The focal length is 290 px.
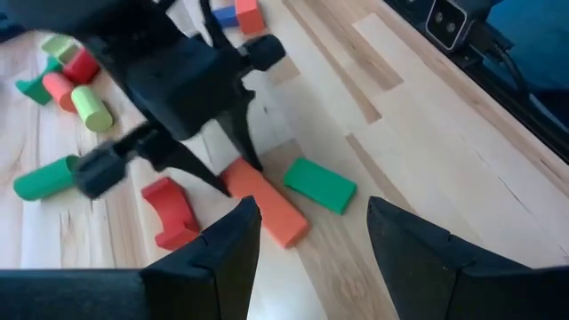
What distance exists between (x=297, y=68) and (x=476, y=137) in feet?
0.652

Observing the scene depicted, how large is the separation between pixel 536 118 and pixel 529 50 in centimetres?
47.2

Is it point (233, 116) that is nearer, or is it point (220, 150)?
point (233, 116)

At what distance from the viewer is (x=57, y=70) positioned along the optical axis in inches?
15.19

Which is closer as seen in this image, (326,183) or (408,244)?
(408,244)

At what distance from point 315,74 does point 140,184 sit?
0.747ft

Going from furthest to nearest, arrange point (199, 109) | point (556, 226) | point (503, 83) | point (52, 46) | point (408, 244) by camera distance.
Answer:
point (52, 46) > point (503, 83) > point (556, 226) > point (199, 109) > point (408, 244)

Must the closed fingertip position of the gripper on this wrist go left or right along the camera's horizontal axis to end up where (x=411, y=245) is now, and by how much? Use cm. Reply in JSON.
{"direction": "right", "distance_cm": 2.2}

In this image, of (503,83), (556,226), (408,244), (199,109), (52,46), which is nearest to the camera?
(408,244)

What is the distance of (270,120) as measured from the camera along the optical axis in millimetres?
312

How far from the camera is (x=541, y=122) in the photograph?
252 mm

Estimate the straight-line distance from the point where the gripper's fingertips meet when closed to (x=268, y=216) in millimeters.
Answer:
141

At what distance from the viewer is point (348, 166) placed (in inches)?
10.65

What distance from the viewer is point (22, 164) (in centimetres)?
35.3

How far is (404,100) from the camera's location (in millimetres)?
290

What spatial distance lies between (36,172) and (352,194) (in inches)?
13.03

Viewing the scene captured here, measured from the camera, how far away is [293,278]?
0.235 meters

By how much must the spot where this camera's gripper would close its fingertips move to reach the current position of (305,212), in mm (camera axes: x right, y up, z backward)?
(6, -25, -149)

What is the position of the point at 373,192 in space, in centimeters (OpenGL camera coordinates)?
(7.7, -2.6, -25.5)

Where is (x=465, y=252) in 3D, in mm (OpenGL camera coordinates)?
(40, -20, -64)

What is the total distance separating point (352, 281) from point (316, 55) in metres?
0.249

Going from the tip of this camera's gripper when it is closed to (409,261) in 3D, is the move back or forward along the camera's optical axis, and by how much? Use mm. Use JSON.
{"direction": "back", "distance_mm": 33}

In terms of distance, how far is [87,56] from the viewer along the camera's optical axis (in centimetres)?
38.7

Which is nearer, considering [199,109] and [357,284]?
[199,109]

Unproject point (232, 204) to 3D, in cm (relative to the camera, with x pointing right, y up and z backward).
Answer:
(-5.3, -4.0, -27.6)

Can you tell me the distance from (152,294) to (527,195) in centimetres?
28.6

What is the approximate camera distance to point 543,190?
0.750ft
